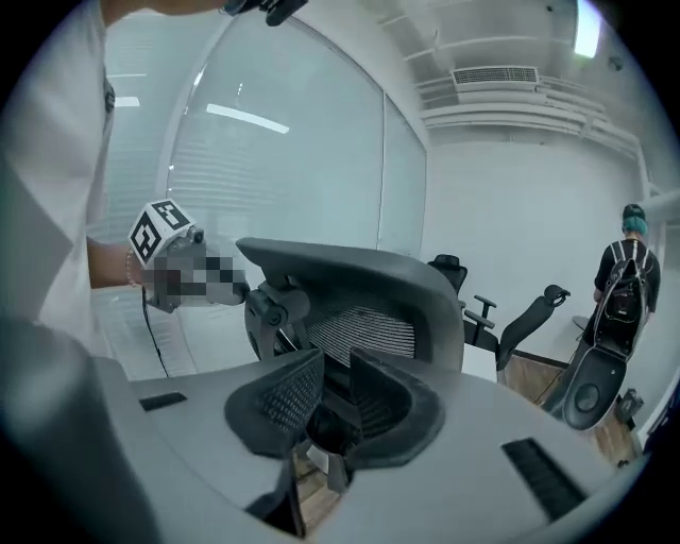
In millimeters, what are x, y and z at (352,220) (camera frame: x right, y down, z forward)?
(64, -268, 861)

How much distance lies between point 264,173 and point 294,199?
0.15m

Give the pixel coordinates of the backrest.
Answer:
(361, 286)

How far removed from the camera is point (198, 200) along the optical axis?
35.5 centimetres

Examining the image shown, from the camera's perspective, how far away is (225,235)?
439 millimetres

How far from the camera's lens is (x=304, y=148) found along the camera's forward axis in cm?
56.1

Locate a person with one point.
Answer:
(605, 270)

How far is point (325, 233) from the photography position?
29.20 inches

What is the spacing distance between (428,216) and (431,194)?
284mm

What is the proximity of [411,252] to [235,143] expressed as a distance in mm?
1735

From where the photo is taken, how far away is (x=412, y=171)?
138.2 cm

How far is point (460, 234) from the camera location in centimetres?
168.2

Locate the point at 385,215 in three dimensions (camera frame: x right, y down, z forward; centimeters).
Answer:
(32.5, -39.3, 111.3)

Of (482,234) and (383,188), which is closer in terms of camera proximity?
(383,188)

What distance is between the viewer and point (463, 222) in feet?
5.36

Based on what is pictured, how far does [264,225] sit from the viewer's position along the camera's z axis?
528mm

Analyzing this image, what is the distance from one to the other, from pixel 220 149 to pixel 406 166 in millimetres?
1447

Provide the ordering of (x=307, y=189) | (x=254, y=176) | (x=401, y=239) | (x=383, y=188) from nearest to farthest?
(x=254, y=176)
(x=307, y=189)
(x=383, y=188)
(x=401, y=239)

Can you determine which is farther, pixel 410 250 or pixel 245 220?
pixel 410 250
